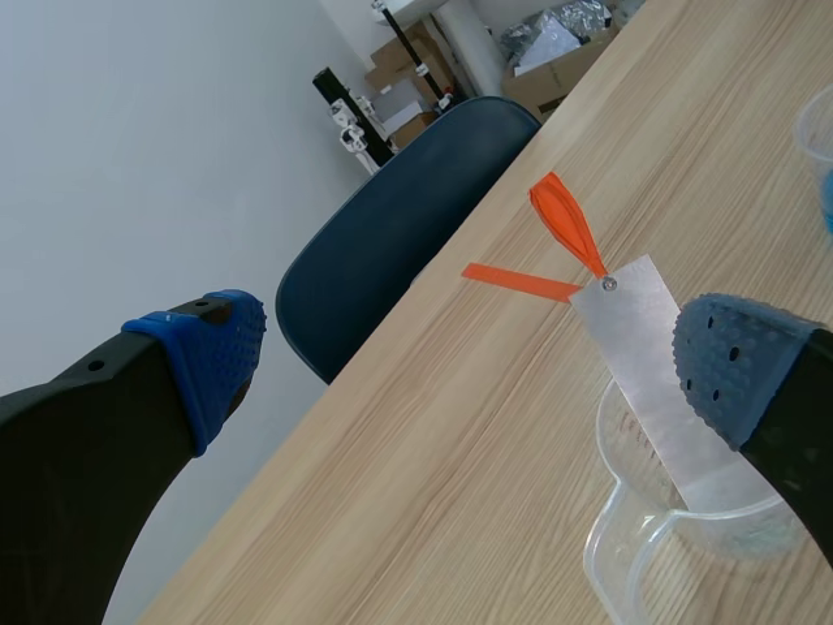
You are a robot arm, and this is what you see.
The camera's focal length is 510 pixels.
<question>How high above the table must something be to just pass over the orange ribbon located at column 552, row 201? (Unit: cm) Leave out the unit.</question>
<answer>17.1</answer>
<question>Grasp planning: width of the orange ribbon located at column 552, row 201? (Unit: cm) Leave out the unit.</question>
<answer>1.7</answer>
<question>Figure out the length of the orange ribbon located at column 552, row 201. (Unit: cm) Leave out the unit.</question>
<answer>5.7</answer>
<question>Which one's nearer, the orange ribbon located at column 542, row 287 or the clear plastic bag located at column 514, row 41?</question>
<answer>orange ribbon</answer>
